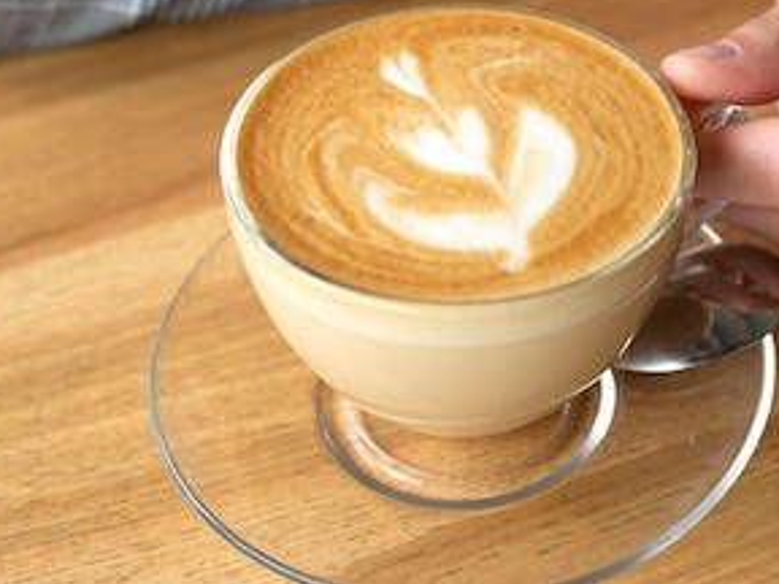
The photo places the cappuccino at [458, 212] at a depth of 0.542 m.
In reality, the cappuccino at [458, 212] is 0.100 m wide.
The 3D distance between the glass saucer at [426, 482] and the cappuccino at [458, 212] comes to 0.065 m.
